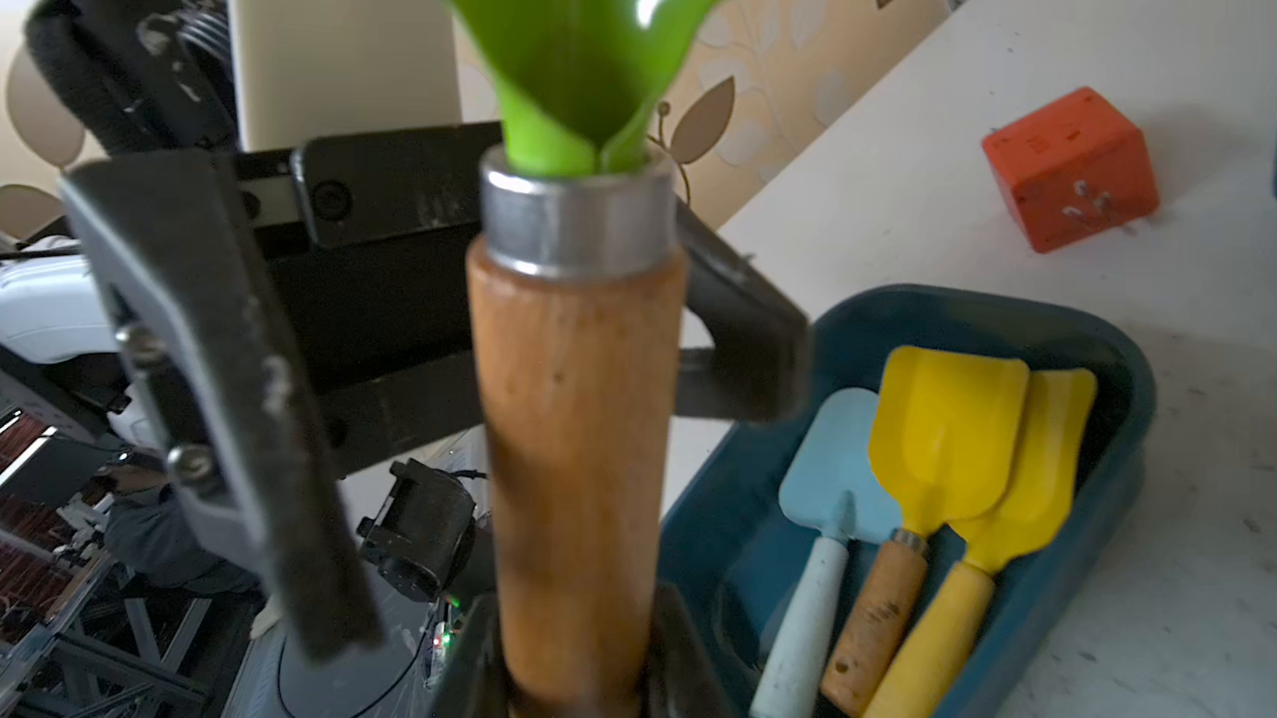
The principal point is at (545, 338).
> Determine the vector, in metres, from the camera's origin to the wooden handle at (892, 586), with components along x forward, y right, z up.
(0.254, 0.159, -0.117)
